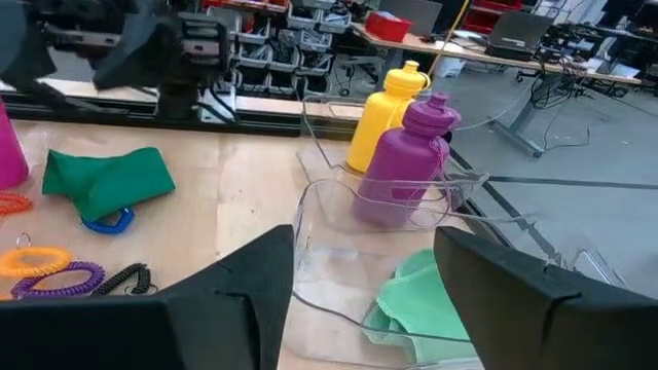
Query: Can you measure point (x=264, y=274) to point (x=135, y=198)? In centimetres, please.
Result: 35.6 cm
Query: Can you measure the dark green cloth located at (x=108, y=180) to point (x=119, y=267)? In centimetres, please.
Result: 9.2 cm
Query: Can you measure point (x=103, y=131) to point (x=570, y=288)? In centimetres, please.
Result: 57.3 cm
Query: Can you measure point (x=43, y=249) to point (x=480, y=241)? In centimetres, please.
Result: 38.6 cm
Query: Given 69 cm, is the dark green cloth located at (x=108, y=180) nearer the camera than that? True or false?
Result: true
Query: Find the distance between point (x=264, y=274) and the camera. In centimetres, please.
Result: 7.2 cm
